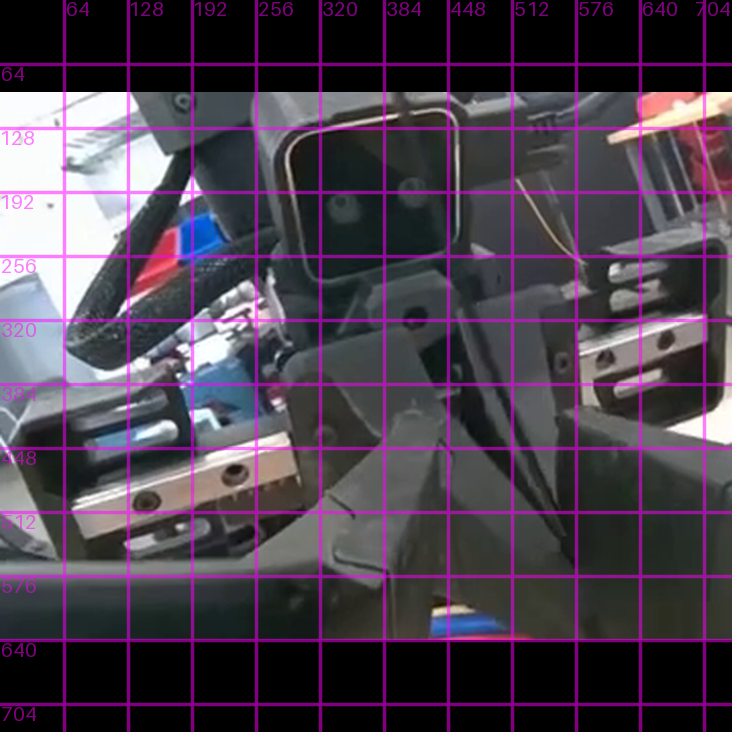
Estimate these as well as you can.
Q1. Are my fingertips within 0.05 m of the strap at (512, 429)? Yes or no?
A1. yes

